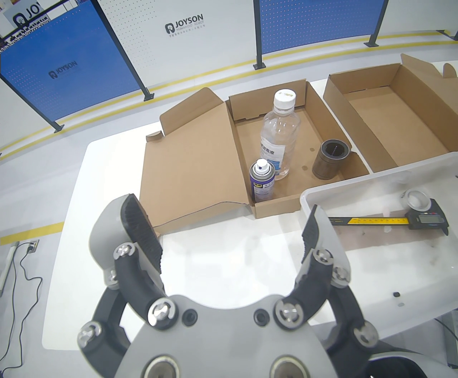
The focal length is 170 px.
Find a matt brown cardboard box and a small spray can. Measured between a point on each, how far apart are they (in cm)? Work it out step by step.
Matt brown cardboard box: pixel (194, 177), depth ≈ 38.3 cm
Small spray can: pixel (261, 171), depth ≈ 28.1 cm
Difference across the image ≈ 12.8 cm
Depth difference = 38.3 - 28.1 = 10.2 cm
Distance = √(difference across the image² + depth difference²) = √(12.8² + 10.2²) = 16.4 cm
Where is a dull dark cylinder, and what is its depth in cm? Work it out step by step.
Position in the image: (334, 151)
Edge pixels: (318, 177), (340, 140)
Apparent size = √((340 - 318)² + (177 - 140)²) = 43 px
Real size ≈ 8.1 cm
Distance from the camera = focal length · real size / apparent size = 170 · 8.1 / 43 = 32.0 cm
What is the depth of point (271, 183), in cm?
30.7
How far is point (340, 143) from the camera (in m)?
0.318
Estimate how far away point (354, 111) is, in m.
0.358
